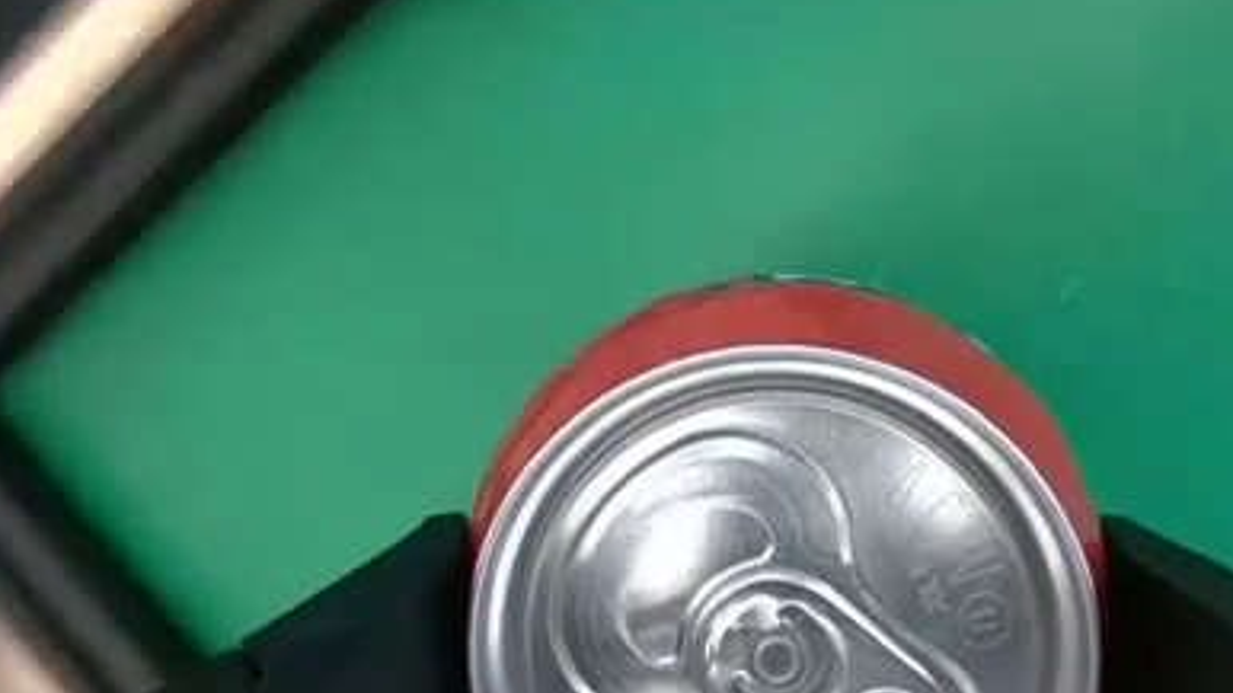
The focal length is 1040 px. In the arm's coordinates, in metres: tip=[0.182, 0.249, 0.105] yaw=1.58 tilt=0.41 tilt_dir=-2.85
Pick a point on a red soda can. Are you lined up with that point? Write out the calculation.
Red soda can: pixel (774, 665)
Spot straight below the gripper: (783, 566)
Gap right in the picture ≈ 0.000 m
Gap up in the picture ≈ -0.005 m
Picture right, in the arm's axes = (cos(yaw), sin(yaw)) = (cos(1.58), sin(1.58)) = (-0.009, 1.000)
Picture up, in the arm's axes = (-sin(yaw), cos(yaw)) = (-1.000, -0.009)
Move = gap right × picture right + gap up × picture up = 0.000 × (-0.009, 1.000) + (-0.005) × (-1.000, -0.009) = (0.005, 0.000) m
Target = tip + move = (0.182, 0.249) + (0.005, 0.000) = (0.187, 0.249) m
Length of the move = √(0.005² + 0.000²) = 0.005 m
Lined up (within 0.02 m)? 0.005 < 0.02, so yes
